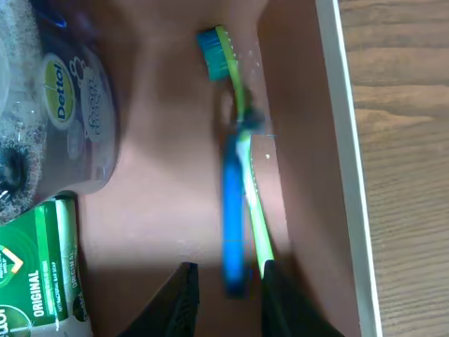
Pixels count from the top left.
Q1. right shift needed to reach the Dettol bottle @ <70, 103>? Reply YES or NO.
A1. NO.

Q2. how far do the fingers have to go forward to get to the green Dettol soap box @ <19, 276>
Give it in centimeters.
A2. 3.9 cm.

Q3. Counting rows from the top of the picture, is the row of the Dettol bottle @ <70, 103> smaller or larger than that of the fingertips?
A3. Smaller.

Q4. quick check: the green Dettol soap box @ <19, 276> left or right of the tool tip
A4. Left.

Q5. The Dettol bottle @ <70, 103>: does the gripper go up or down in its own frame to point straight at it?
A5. Up.

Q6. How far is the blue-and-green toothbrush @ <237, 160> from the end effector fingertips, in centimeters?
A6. 10.1 cm.

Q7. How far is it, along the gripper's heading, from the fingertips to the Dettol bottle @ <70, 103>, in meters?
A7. 0.035 m.

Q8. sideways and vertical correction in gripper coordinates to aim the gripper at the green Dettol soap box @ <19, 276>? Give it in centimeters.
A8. 9.9 cm left, then 4.1 cm down.

